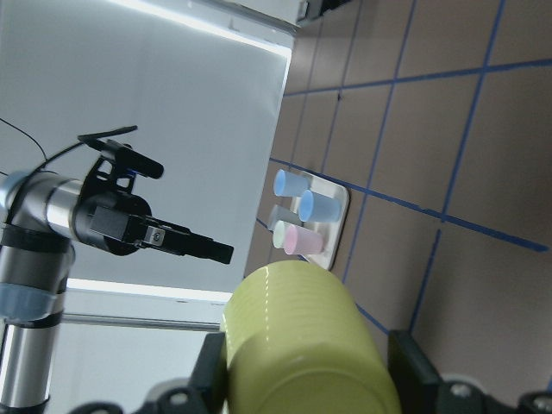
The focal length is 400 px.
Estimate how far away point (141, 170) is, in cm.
50.2
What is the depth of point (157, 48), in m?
2.239
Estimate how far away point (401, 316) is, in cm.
71.6
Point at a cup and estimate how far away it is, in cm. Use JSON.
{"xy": [316, 207], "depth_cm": 93.9}
